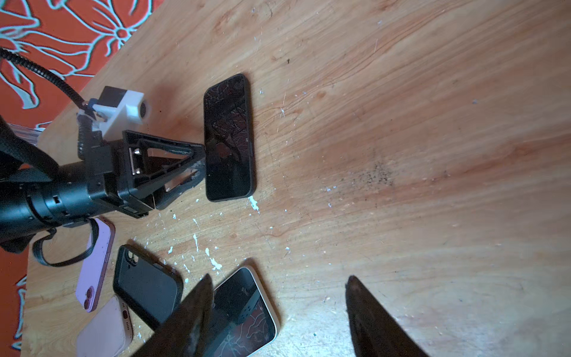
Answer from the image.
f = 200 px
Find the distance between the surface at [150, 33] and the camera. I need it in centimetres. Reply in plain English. The depth at the surface at [150, 33] is 40.0 centimeters.
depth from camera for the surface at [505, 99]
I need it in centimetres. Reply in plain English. In this image, the depth of the surface at [505, 99] is roughly 14.8 centimeters.
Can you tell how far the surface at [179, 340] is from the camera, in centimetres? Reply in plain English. The image puts the surface at [179, 340] at a depth of 6.4 centimeters.
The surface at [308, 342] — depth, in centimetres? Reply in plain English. Seen from the camera, the surface at [308, 342] lies at a depth of 18.7 centimeters.
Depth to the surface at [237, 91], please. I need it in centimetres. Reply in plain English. The depth of the surface at [237, 91] is 25.8 centimeters.
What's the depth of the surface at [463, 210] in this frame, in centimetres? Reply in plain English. The depth at the surface at [463, 210] is 15.0 centimeters.
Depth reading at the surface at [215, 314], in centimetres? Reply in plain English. Relative to the camera, the surface at [215, 314] sits at a depth of 22.9 centimeters.
